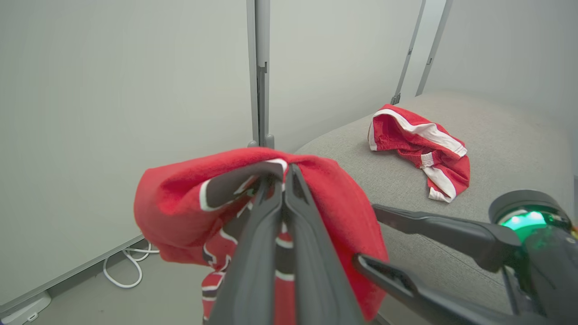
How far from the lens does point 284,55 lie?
71.4 centimetres

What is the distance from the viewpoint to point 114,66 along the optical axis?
432 millimetres

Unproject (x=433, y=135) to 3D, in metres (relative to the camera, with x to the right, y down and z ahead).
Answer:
(0.293, -0.043, 0.444)

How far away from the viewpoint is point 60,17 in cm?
34.8

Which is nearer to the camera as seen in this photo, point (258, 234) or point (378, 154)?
point (258, 234)

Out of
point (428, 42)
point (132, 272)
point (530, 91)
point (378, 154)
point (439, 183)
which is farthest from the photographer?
point (428, 42)

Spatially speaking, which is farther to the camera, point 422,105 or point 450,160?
point 422,105

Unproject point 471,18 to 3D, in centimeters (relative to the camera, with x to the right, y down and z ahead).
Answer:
(85.0, -64.4, 98.7)

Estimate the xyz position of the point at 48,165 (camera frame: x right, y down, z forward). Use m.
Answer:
(-0.488, 0.020, 0.419)

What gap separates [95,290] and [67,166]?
0.36 m

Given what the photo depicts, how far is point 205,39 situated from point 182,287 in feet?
2.12

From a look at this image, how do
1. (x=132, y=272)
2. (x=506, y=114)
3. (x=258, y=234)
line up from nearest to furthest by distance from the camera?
1. (x=258, y=234)
2. (x=132, y=272)
3. (x=506, y=114)

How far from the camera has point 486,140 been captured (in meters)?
0.56

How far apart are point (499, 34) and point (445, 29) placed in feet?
0.78

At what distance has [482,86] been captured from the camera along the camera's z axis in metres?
1.04

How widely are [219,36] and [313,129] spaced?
570 millimetres

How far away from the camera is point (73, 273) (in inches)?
21.04

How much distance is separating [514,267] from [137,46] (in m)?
0.62

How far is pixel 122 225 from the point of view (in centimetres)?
58.0

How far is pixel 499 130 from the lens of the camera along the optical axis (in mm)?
613

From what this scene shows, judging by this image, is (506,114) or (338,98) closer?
(506,114)

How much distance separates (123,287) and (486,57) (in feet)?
5.42

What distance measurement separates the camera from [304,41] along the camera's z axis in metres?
0.74
